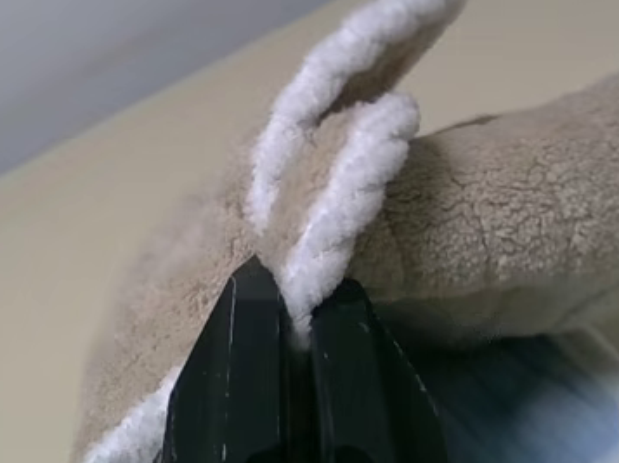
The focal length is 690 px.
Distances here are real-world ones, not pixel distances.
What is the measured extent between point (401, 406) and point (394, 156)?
3.8cm

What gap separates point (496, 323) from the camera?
0.472 ft

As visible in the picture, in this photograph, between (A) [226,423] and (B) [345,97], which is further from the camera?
(B) [345,97]

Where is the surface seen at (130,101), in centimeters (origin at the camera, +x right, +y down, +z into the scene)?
(-26.1, -18.9, 96.9)

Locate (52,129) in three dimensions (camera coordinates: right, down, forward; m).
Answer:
(-0.373, -0.148, 0.950)

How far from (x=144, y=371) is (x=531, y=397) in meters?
0.085

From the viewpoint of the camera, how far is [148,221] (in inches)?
22.08

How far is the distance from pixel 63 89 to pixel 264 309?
0.924 metres

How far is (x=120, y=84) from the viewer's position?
0.950 m

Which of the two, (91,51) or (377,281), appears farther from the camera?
(91,51)

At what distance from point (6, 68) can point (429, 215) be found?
3.002ft

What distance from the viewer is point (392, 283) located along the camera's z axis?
4.80 inches

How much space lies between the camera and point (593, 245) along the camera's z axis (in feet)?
0.429

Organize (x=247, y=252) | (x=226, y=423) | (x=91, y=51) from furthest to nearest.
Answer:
(x=91, y=51)
(x=247, y=252)
(x=226, y=423)

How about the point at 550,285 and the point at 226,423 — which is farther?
the point at 550,285

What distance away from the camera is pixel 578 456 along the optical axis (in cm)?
15.6

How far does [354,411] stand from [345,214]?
30 millimetres

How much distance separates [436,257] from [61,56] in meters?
0.902

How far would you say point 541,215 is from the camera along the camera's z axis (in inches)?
4.99

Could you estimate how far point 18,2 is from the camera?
2.822 ft

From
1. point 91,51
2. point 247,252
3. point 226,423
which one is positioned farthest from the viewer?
point 91,51

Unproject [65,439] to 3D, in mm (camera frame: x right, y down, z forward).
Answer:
(-124, 106, 333)

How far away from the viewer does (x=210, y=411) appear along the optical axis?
0.084m
